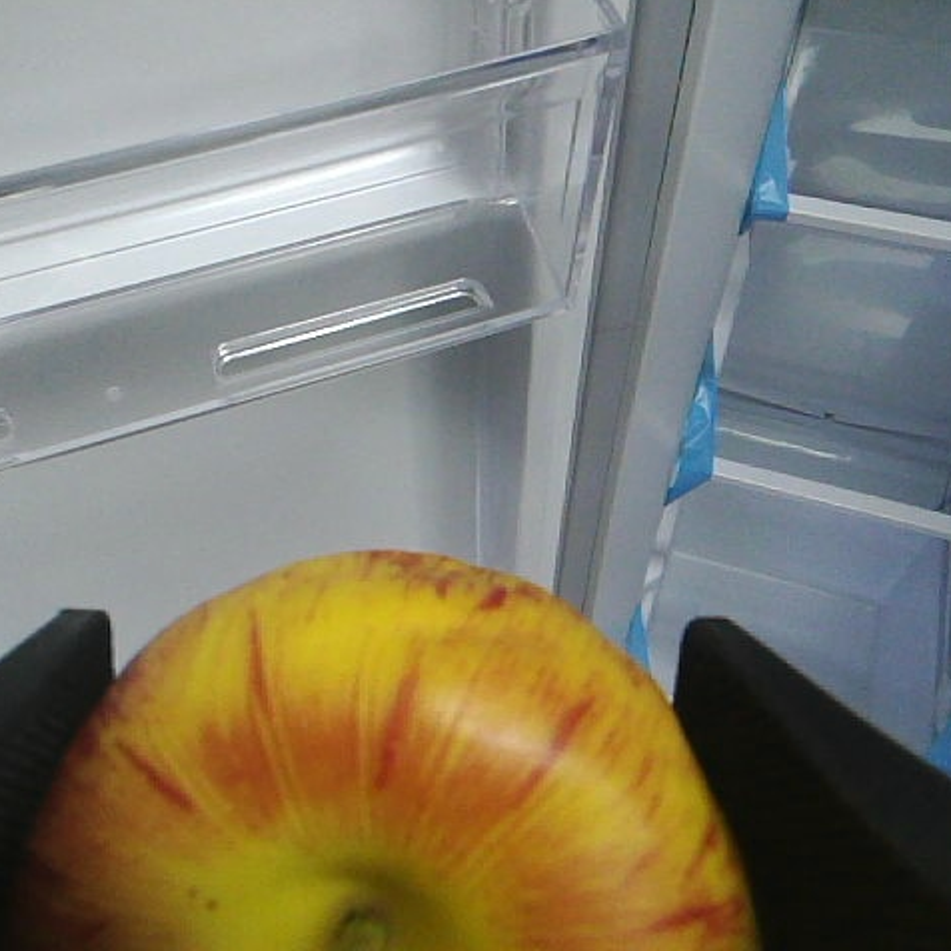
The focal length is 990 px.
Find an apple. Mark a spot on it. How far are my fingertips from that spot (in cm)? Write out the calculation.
Where the fingertips would meet: pixel (406, 680), depth ≈ 12.0 cm
Apple: pixel (374, 732), depth ≈ 8.9 cm
Ahead = object depth − fingertip depth = 8.9 − 12.0 = -3.1 cm
Right of the fingertips ≈ -0.3 cm
Down from the fingertips ≈ -0.3 cm
Distance = √(ahead² + right² + down²) = √((-3.1)² + (-0.3)² + (-0.3)²) = 3.1 cm
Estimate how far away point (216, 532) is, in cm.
45.4
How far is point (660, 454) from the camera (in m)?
0.665
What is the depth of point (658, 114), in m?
0.357
